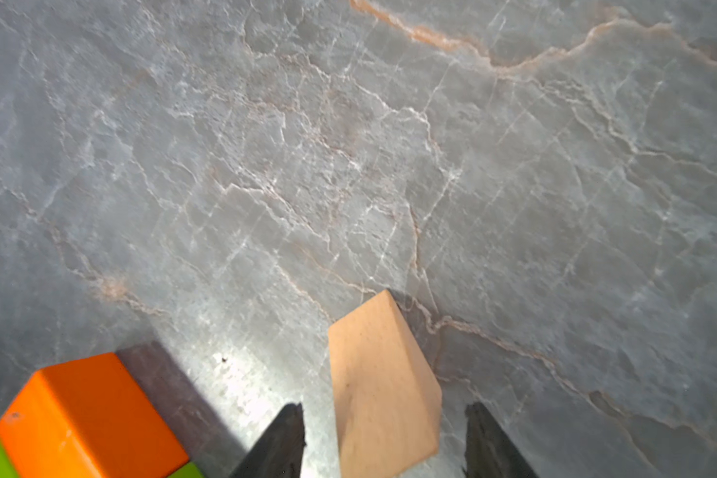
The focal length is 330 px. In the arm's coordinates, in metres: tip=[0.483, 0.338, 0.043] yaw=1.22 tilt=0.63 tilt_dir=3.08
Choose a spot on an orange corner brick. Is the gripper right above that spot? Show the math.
Orange corner brick: pixel (86, 438)
Where the gripper would land: (396, 395)
Gap right in the picture ~ -0.108 m
Gap up in the picture ~ -0.013 m
Picture right, in the arm's axes = (cos(yaw), sin(yaw)) = (cos(1.22), sin(1.22)) = (0.344, 0.939)
Picture up, in the arm's axes = (-sin(yaw), cos(yaw)) = (-0.939, 0.344)
Move = gap right * picture right + gap up * picture up = -0.108 * (0.344, 0.939) + (-0.013) * (-0.939, 0.344) = (-0.025, -0.106) m
Goal = tip + move = (0.483, 0.338) + (-0.025, -0.106) = (0.458, 0.232) m
Distance to move = sqrt((-0.025)**2 + (-0.106)**2) = 0.109 m
Lined up (within 0.02 m)? 0.109 >= 0.02, so no
